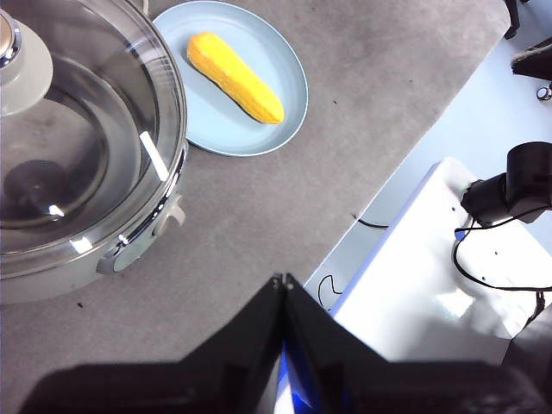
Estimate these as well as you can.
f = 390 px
The corn seen at x=235, y=76: how wide?
a: 8.0 cm b: 2.0 cm c: 4.0 cm d: 1.0 cm
c
What's the camera depth reading for the lidded steamer seen at x=129, y=250?
a: 56.6 cm b: 110.3 cm c: 14.9 cm d: 29.0 cm
d
Depth of the plate seen at x=289, y=100 from the viewer?
a: 13.7 cm b: 26.0 cm c: 49.3 cm
c
Range to the corn seen at x=235, y=76?
a: 44.0 cm b: 71.8 cm
a
